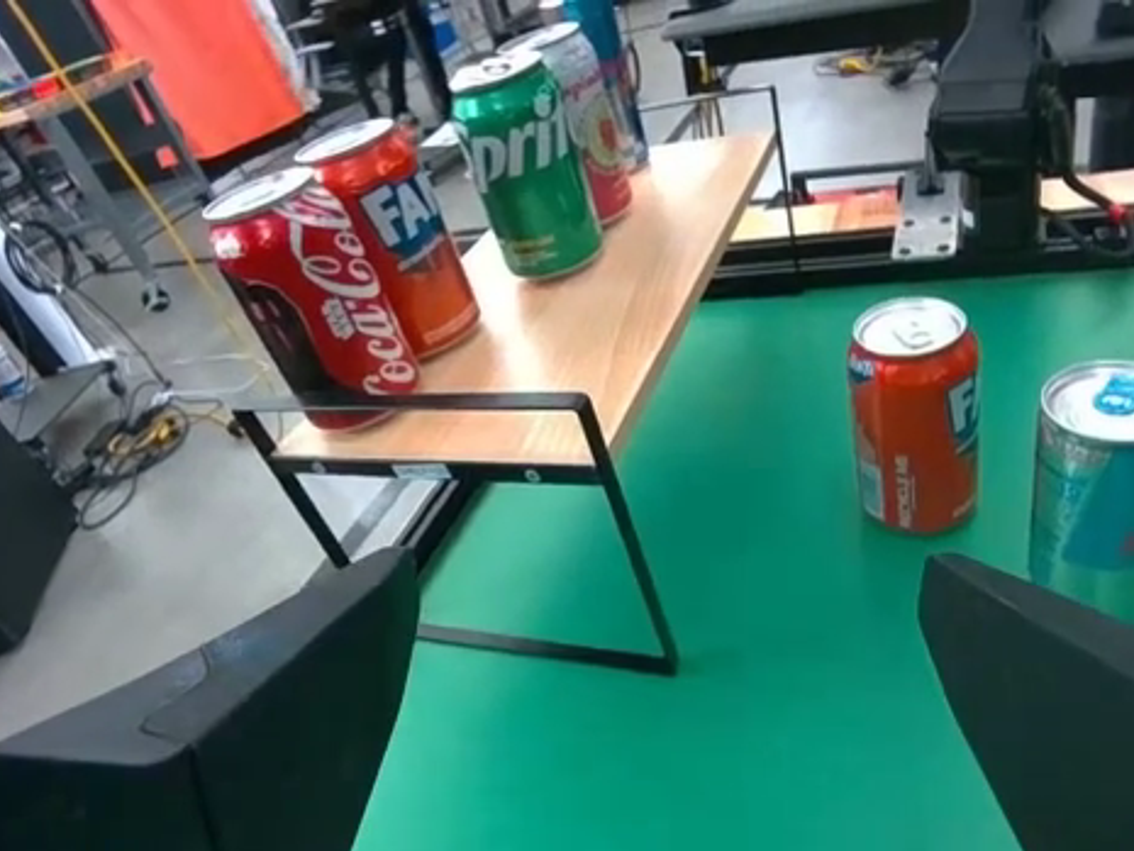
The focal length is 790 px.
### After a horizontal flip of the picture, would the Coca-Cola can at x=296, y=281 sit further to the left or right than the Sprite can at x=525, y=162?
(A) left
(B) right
(B)

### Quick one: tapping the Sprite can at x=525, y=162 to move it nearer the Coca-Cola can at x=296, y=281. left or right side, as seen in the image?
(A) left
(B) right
(B)

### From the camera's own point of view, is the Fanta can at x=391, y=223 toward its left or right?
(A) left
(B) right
(A)

